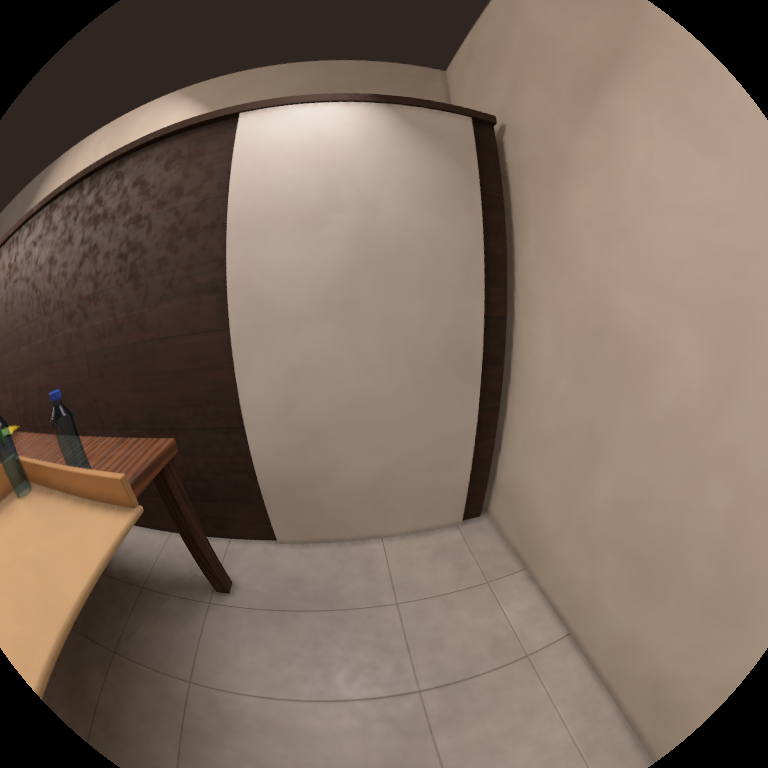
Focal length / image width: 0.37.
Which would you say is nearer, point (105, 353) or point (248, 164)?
point (248, 164)

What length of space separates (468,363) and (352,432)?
1.725 ft

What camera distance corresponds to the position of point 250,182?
74.4 centimetres

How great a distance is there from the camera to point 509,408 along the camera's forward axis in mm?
1179

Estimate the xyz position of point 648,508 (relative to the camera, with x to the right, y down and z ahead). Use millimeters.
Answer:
(688, 324, 445)

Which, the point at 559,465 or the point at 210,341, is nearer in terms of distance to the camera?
the point at 559,465

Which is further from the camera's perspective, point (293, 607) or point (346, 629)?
point (293, 607)

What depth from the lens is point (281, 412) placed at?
1.002 m

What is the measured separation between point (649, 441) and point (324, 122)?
145.6 centimetres

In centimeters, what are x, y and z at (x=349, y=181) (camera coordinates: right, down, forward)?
(-12.1, -71.2, 80.6)

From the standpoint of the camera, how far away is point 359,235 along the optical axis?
87.1 cm

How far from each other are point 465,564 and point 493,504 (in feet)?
1.250

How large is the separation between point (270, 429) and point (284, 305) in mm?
469

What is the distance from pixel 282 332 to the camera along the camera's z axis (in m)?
0.923

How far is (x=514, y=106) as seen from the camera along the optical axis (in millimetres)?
679

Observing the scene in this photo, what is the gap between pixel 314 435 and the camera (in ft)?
3.438

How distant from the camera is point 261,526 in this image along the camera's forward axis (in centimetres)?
116.6

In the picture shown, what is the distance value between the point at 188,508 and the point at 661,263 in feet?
5.121

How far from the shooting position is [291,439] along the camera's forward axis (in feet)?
3.405

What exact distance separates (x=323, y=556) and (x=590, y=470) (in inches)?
45.90

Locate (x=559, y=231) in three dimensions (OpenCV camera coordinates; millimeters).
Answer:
(593, -515, 722)
